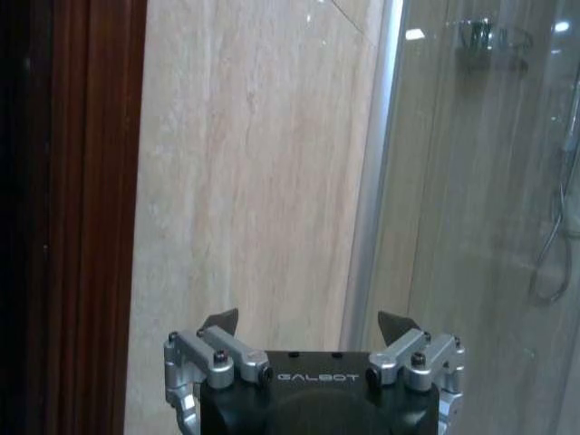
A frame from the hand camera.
the surface at x=97, y=208 depth value: 25.6 centimeters
camera-to-surface at x=280, y=315 distance: 50.5 centimeters
estimated 3D distance, the surface at x=307, y=147 to the surface at x=4, y=117: 36.5 centimeters
farther one between the surface at x=444, y=344 and the surface at x=63, y=82: The surface at x=63, y=82
which nearer the surface at x=307, y=147 vs the surface at x=4, y=117: The surface at x=4, y=117
the surface at x=331, y=255 observed depth: 60.5 centimeters
